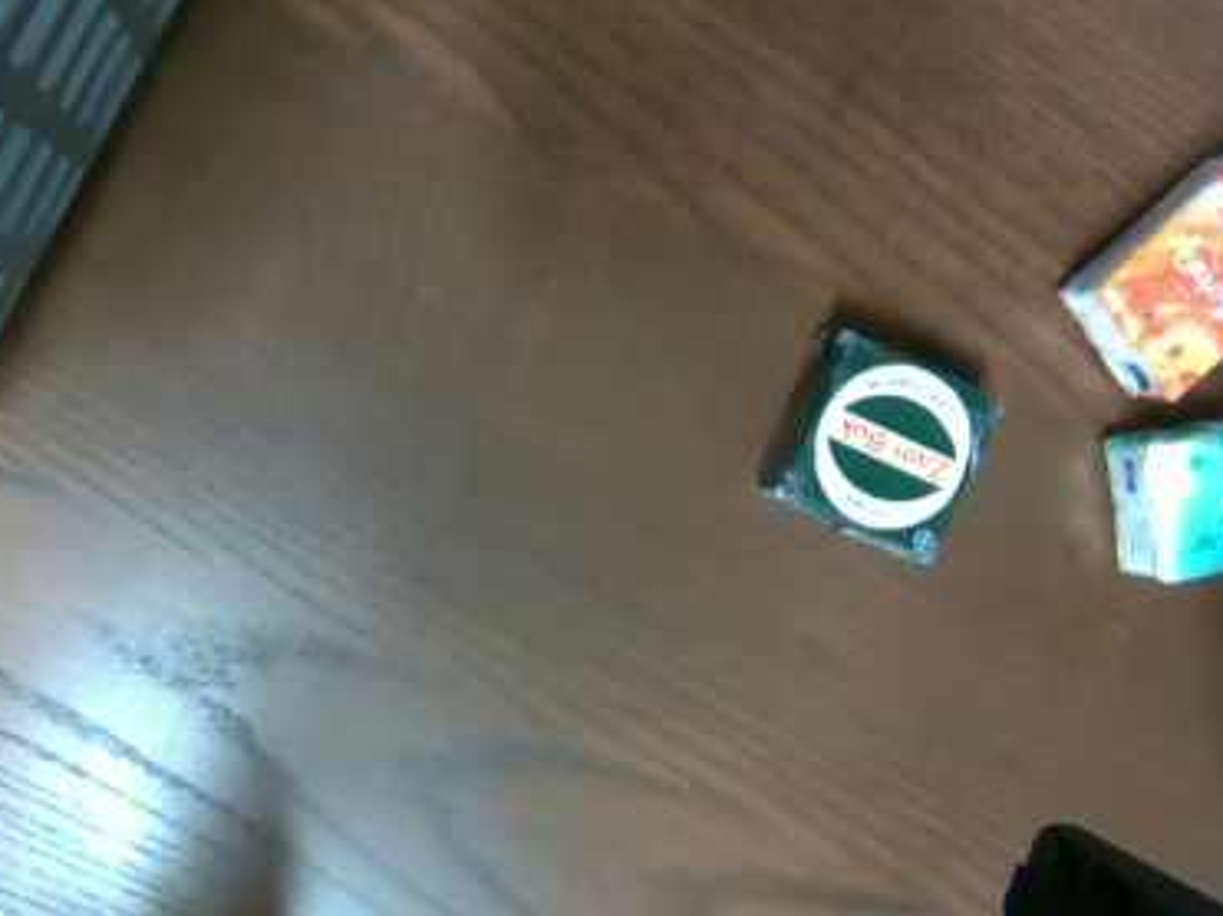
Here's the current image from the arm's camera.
[request] Quick one: the round label at (891, 429) wider than 130 millimeters? (yes/no)
[reply] No
[request] left or right: which way should the round label at (891, 429) move to be centred horizontally in the shot?
[reply] Left
